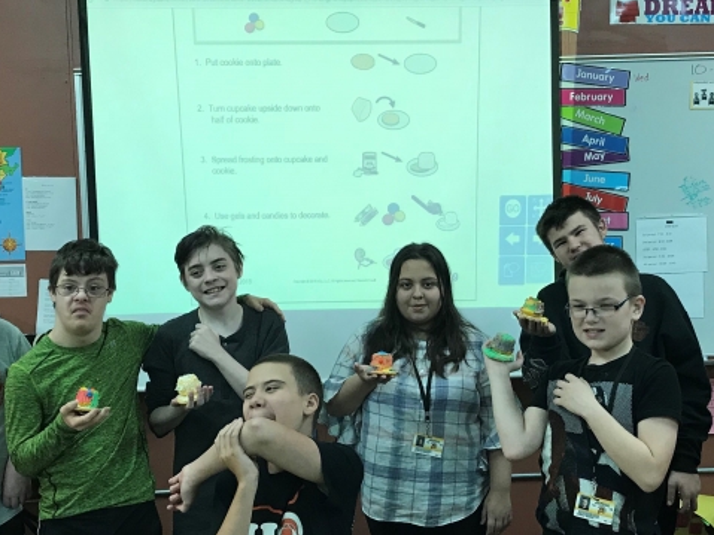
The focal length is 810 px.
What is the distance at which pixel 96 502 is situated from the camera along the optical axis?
7.40 feet

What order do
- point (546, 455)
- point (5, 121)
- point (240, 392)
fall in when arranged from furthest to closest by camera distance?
point (5, 121) > point (546, 455) > point (240, 392)

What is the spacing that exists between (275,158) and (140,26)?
755mm

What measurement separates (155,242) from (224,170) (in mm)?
408

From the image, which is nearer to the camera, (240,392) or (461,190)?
(240,392)

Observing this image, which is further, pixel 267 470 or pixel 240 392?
pixel 240 392

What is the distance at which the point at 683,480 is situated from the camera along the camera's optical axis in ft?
7.33

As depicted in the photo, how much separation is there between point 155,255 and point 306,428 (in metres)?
1.65

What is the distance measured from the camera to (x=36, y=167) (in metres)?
3.50

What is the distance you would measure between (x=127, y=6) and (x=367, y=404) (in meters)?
1.97

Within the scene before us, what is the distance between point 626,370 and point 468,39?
75.5 inches

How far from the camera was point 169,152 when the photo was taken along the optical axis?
338 cm

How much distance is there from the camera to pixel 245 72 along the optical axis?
336 cm

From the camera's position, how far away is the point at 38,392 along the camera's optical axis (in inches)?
88.1

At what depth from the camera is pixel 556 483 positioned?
1907 mm

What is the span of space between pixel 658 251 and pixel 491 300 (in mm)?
757

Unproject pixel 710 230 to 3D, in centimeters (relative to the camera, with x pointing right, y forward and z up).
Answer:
(153, 342, 16)

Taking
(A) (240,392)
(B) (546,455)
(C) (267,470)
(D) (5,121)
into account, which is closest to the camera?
(C) (267,470)

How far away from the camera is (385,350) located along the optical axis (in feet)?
7.94

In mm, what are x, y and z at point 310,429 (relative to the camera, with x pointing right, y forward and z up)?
(-111, 1996, -398)

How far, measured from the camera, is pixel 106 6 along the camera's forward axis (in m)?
3.36

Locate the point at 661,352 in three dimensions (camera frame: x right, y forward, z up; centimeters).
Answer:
(90, 235, -25)
